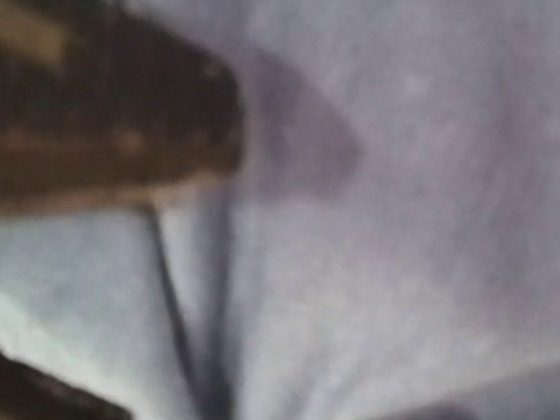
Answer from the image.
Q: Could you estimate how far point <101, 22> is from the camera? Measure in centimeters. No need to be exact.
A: 8 centimeters
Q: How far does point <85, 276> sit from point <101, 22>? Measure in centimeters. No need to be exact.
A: 4 centimeters
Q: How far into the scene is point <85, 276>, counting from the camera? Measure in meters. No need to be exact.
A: 0.11 meters
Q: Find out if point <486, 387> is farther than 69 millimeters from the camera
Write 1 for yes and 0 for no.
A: 1
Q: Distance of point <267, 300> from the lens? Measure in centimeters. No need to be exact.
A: 10 centimeters
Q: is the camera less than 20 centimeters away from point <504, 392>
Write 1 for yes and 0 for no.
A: 1
